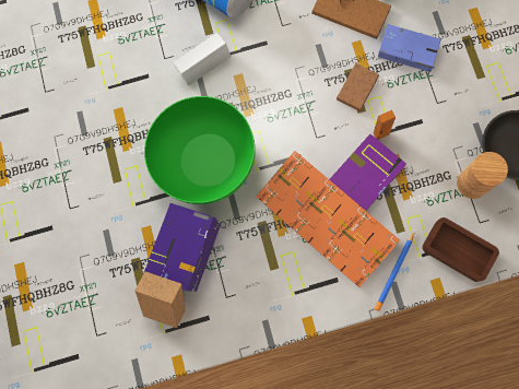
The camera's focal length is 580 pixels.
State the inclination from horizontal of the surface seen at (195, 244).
0°
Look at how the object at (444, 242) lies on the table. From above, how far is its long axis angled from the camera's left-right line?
32°
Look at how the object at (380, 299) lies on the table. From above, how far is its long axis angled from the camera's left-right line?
62°
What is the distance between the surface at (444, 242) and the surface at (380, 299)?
110 millimeters
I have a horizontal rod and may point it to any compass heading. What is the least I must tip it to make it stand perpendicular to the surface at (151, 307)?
24°
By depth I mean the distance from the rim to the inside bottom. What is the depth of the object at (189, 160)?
57 millimeters
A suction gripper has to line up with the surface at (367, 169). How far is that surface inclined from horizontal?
0°
